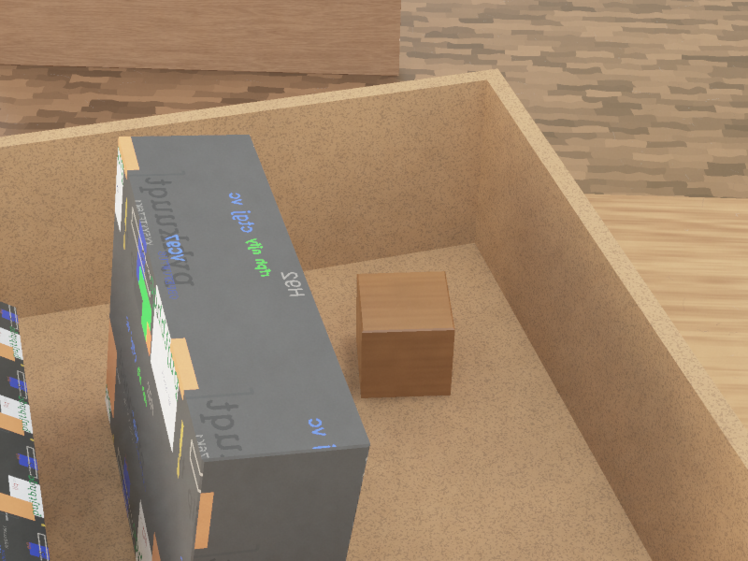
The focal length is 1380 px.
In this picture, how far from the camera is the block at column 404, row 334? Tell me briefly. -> Maybe 72.2 cm.
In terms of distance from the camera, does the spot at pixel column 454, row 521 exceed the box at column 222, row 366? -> yes
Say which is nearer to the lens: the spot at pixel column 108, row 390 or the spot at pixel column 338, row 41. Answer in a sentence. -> The spot at pixel column 108, row 390 is the nearer one.
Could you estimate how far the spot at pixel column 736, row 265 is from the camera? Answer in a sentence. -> The depth is 85.0 cm.
